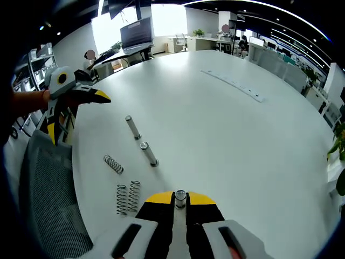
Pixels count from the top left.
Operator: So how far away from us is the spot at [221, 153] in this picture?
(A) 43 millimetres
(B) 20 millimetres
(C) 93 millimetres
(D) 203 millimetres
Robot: D
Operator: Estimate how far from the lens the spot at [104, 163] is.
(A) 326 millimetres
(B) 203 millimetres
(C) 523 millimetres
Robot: B
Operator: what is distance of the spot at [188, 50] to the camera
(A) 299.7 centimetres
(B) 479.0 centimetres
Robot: A
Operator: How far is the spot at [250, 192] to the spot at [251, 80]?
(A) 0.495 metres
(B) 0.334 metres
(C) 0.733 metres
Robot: A
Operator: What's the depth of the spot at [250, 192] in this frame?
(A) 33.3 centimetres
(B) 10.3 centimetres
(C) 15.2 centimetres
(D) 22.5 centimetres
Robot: C
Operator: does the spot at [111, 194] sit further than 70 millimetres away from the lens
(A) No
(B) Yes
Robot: B
